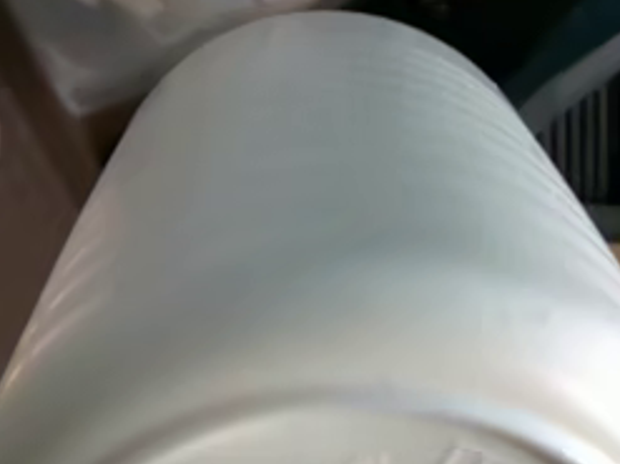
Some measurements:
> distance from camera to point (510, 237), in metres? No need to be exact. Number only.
0.06
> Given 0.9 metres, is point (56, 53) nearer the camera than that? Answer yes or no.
Yes
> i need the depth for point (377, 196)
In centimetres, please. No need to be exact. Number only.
7
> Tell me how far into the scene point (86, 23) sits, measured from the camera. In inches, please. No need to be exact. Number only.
19
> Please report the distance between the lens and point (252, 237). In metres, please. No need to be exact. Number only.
0.06
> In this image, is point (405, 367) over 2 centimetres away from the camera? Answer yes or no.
Yes
